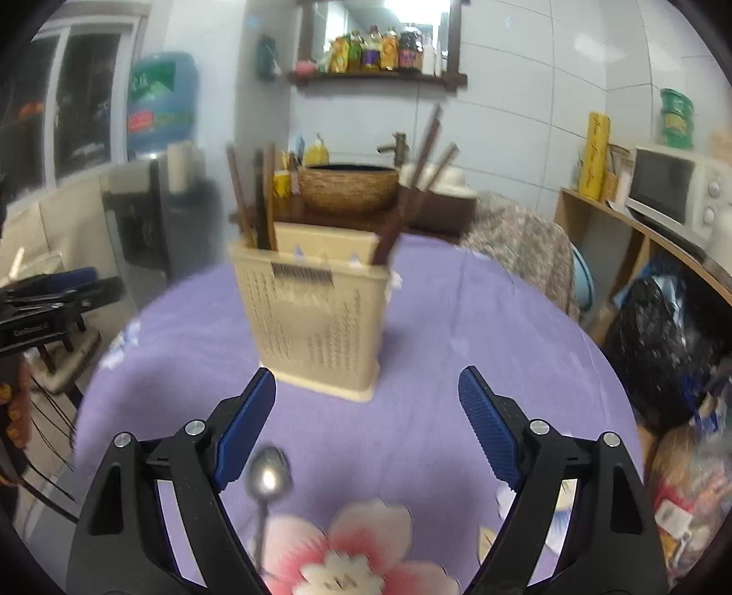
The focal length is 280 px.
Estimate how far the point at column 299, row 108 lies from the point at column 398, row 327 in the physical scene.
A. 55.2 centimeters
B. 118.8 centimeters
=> B. 118.8 centimeters
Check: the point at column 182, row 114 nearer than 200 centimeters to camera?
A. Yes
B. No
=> A. Yes
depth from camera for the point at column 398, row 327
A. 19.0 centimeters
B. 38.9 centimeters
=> B. 38.9 centimeters
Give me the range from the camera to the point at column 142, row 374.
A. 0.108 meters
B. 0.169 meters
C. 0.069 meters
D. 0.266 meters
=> D. 0.266 meters
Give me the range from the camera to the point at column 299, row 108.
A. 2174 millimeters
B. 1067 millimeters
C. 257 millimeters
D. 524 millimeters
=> B. 1067 millimeters
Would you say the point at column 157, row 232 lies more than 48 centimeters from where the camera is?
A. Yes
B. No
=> A. Yes
